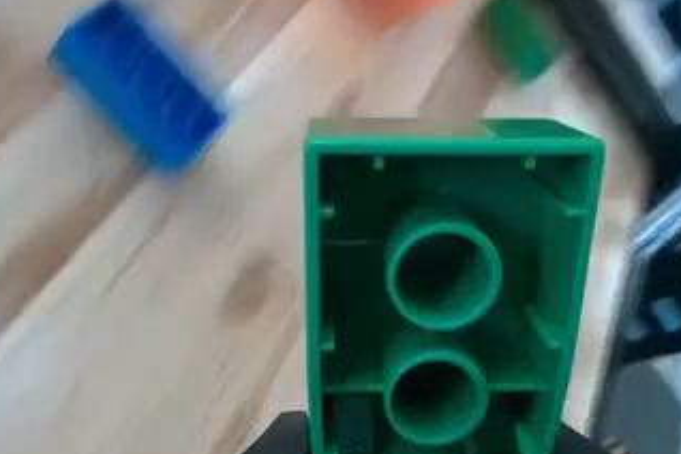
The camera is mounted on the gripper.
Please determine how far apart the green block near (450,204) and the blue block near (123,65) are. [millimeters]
~225 mm.
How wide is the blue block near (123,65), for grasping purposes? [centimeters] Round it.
~4 cm.
